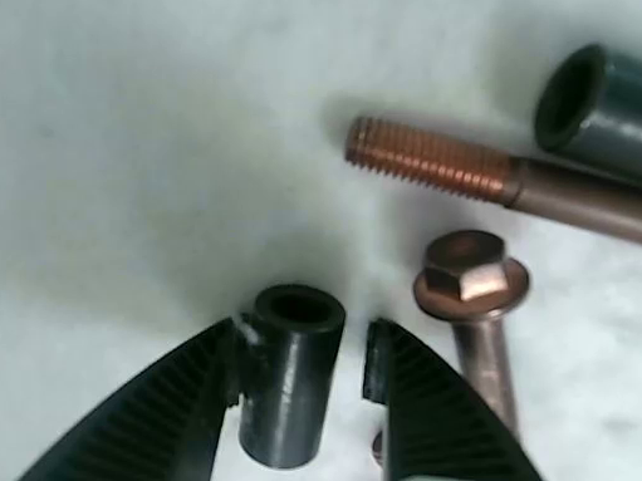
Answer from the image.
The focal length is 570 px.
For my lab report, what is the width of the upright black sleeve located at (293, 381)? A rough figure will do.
Approximately 2 cm.
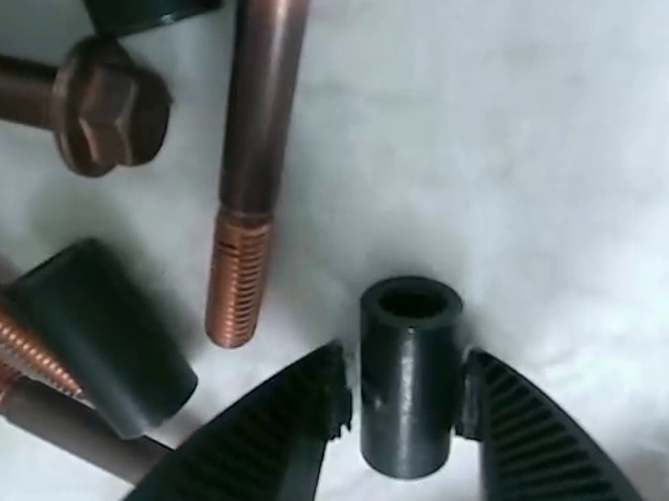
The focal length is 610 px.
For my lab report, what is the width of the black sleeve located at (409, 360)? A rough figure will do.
Approximately 2 cm.
